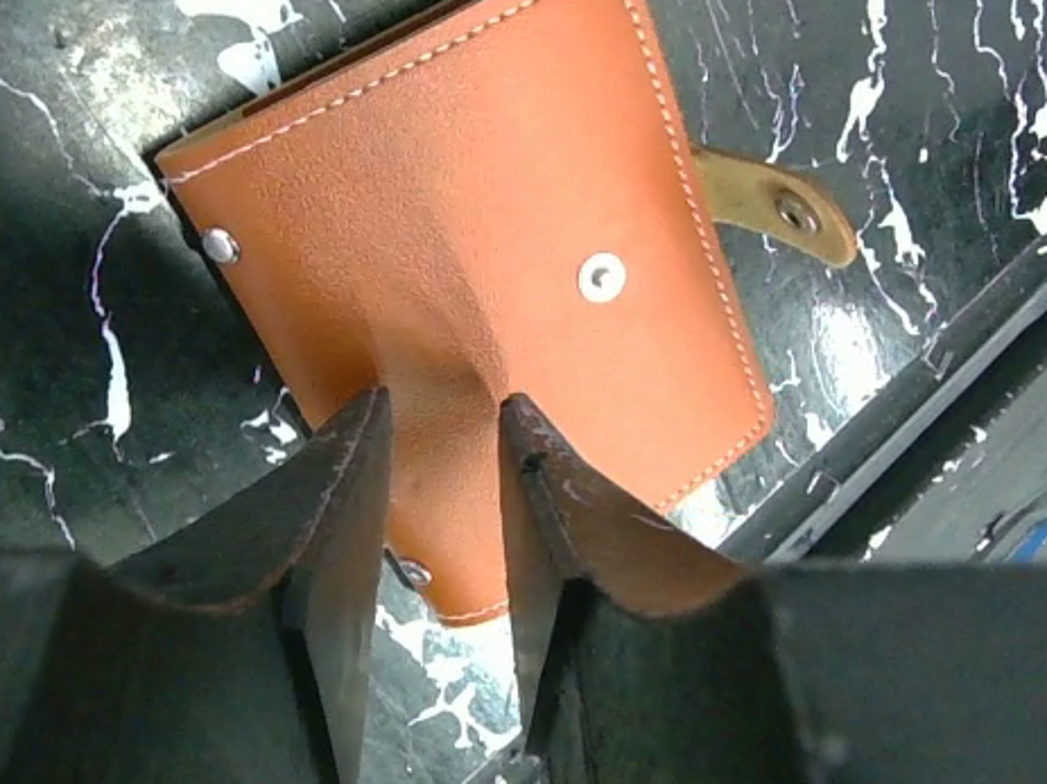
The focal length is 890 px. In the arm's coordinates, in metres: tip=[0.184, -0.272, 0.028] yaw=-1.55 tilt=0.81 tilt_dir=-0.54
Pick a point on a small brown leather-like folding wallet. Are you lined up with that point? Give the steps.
Small brown leather-like folding wallet: pixel (460, 218)
Spot straight below the gripper: (432, 409)
Gap right in the picture ~ 0.004 m
Gap up in the picture ~ 0.033 m
Picture right, in the arm's axes = (cos(yaw), sin(yaw)) = (cos(-1.55), sin(-1.55)) = (0.021, -1.000)
Picture up, in the arm's axes = (-sin(yaw), cos(yaw)) = (1.000, 0.021)
Move = gap right * picture right + gap up * picture up = 0.004 * (0.021, -1.000) + 0.033 * (1.000, 0.021) = (0.033, -0.003) m
Target = tip + move = (0.184, -0.272) + (0.033, -0.003) = (0.217, -0.275) m
Distance to move = sqrt(0.033**2 + (-0.003)**2) = 0.033 m
Lined up (within 0.02 m)? 0.033 >= 0.02, so no
